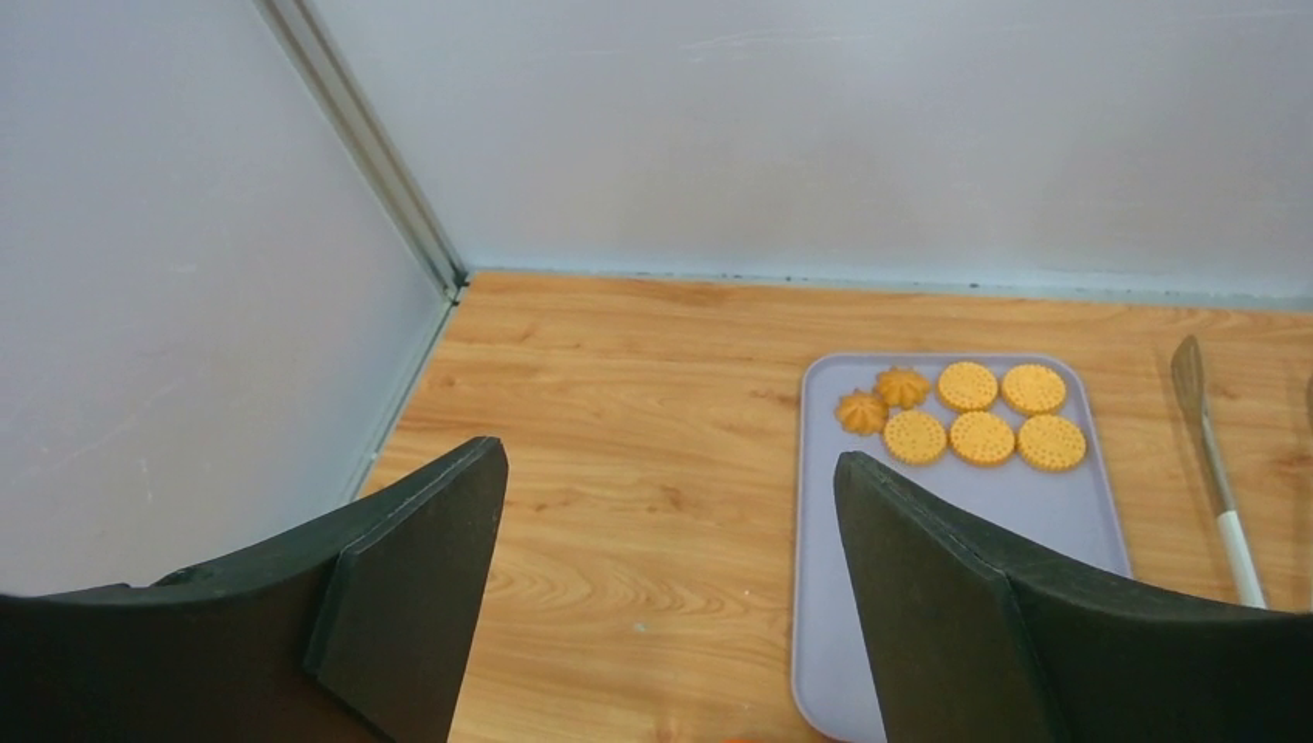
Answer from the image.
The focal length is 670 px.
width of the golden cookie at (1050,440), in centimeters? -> 4.9 cm
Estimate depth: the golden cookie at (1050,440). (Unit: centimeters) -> 50.7 cm
